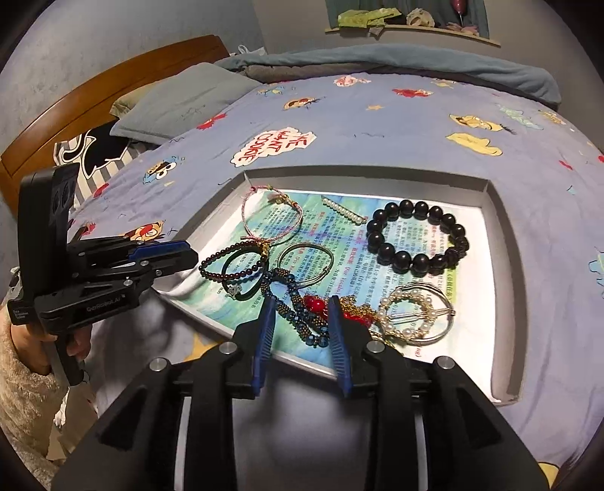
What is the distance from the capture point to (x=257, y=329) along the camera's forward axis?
3.61 inches

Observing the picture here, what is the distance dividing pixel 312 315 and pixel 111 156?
1022 mm

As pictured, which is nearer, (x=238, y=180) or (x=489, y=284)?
(x=489, y=284)

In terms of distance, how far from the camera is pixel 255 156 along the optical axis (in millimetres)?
386

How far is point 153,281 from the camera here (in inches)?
5.81

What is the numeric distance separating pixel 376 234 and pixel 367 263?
24 millimetres

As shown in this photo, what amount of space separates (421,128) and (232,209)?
34.7 cm

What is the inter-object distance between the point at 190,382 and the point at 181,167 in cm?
50.8

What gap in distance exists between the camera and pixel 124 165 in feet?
2.26

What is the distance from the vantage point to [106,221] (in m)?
0.41

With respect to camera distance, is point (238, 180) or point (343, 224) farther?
point (238, 180)

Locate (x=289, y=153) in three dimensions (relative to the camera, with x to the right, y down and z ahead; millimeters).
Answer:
(-15, -156, 364)

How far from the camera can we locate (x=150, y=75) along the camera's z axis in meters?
0.84

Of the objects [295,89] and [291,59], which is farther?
[291,59]

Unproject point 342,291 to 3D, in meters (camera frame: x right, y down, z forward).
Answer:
(0.033, 0.032, 0.168)

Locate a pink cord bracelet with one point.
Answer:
(272, 217)

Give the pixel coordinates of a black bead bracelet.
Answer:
(417,236)

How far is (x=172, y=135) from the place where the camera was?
0.65 meters

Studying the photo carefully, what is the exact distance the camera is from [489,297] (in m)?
0.12
